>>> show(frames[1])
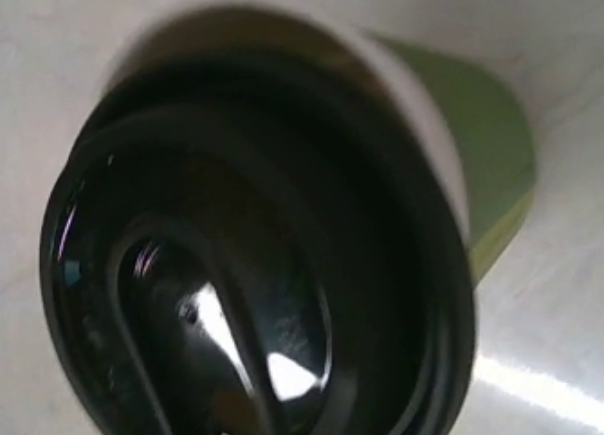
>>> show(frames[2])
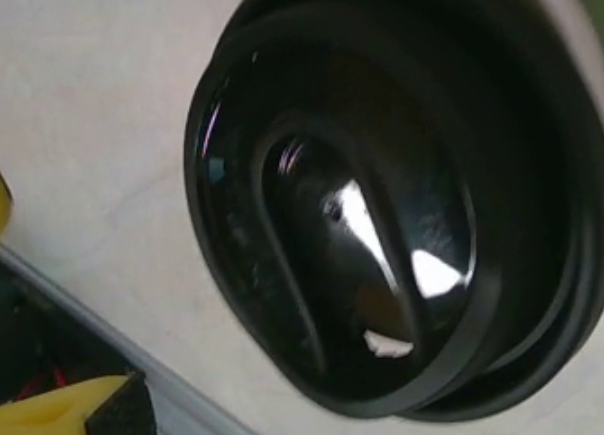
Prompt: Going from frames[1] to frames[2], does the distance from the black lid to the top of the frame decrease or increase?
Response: decrease

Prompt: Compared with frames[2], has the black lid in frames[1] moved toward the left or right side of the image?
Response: left

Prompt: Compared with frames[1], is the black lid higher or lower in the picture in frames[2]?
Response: higher

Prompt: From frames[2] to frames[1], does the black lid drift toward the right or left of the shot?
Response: left

